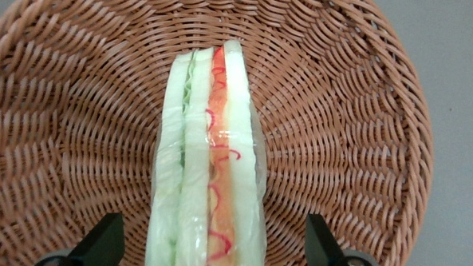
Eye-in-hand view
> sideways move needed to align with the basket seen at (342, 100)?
8.9 centimetres right
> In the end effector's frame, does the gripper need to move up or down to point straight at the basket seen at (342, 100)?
up
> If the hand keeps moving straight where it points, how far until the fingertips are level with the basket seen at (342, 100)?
7.6 centimetres
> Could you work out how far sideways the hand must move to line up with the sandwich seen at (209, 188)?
0.1 centimetres left
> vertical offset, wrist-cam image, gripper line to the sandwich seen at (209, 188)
2.8 centimetres up
